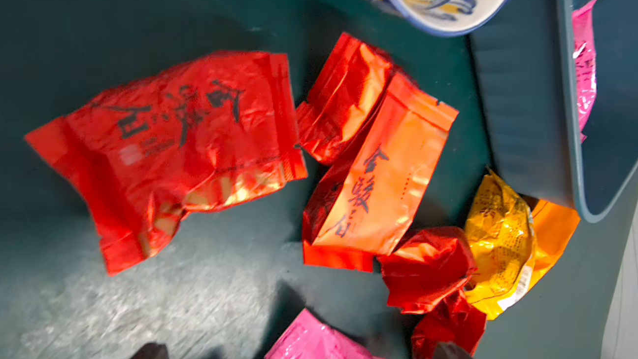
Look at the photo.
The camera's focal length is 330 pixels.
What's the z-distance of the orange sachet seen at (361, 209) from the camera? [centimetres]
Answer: 16.5 cm
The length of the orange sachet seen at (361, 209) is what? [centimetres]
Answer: 8.6 cm
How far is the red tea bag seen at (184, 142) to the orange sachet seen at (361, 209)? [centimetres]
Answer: 9.0 cm
